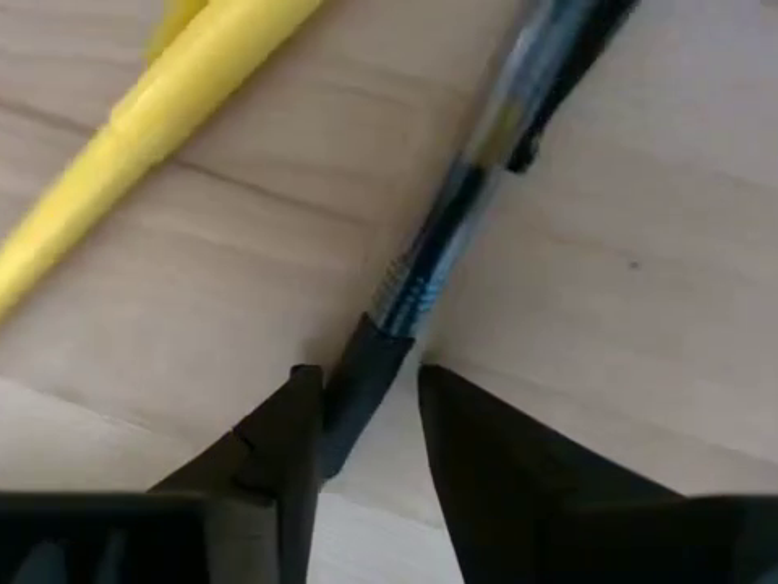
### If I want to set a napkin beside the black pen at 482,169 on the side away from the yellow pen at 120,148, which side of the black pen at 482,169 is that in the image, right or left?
right

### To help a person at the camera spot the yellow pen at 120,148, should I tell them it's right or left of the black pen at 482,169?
left

